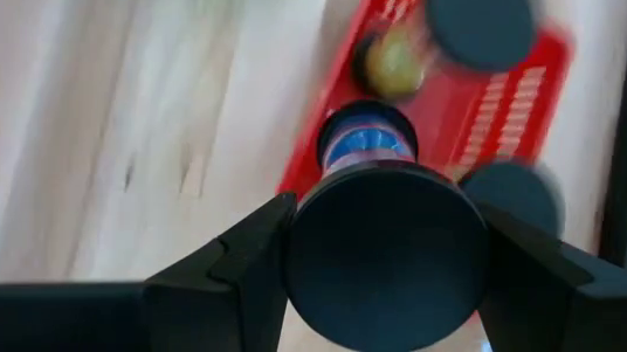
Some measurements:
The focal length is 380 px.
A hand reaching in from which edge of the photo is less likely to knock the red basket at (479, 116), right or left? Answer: Left
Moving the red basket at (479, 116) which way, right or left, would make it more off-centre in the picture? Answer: Right
